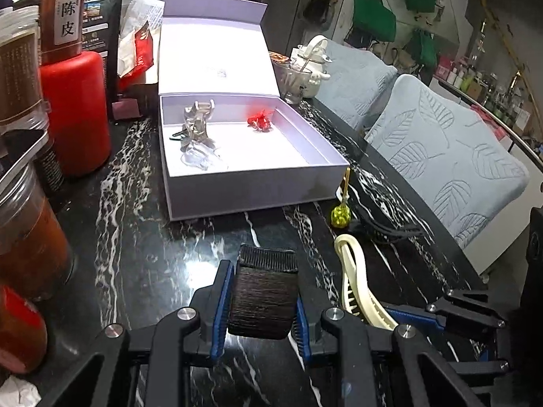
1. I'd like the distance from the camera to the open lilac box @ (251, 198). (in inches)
10.6 in
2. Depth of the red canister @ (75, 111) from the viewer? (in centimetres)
20.4 cm
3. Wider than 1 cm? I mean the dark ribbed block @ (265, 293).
yes
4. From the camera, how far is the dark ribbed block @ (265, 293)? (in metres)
0.088 m
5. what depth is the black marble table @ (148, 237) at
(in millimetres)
225 mm
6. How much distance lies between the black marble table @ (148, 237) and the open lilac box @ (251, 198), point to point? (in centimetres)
11.9 cm
